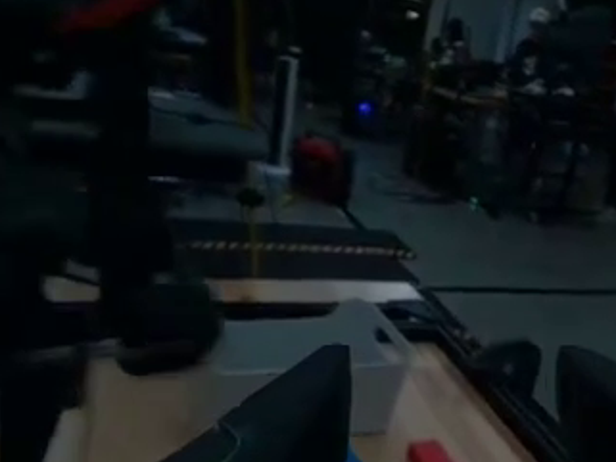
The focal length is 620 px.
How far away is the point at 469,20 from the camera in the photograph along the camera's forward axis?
207.05 inches

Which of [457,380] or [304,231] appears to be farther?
[304,231]

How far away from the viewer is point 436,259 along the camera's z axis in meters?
3.57

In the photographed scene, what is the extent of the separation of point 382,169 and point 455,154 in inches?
23.95

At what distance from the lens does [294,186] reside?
4203 millimetres

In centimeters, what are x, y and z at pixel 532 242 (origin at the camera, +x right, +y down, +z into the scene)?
(152.3, 7.5, 408.5)

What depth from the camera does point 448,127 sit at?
4.99 meters

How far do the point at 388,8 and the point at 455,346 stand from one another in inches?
197.20

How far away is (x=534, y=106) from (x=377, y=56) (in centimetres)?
144.2

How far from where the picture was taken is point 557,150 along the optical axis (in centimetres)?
472.4

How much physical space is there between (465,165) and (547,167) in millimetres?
648

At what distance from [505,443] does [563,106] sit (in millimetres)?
4528

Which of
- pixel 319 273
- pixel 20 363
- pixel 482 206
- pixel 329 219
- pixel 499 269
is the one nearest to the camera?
pixel 20 363

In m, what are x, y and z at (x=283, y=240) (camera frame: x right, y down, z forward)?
(-0.124, 0.055, 3.487)

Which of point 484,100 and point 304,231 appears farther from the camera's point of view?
point 484,100

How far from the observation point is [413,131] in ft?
16.71

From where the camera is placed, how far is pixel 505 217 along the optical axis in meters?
4.64

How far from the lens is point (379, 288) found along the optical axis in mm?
909

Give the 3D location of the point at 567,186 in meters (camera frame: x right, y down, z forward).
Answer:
(2.052, -0.356, 4.749)

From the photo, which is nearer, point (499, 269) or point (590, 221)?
point (499, 269)

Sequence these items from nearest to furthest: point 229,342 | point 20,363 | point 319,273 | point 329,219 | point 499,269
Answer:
point 20,363 → point 229,342 → point 319,273 → point 499,269 → point 329,219

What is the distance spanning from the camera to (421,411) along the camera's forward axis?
619 mm

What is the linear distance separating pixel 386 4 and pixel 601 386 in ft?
18.32
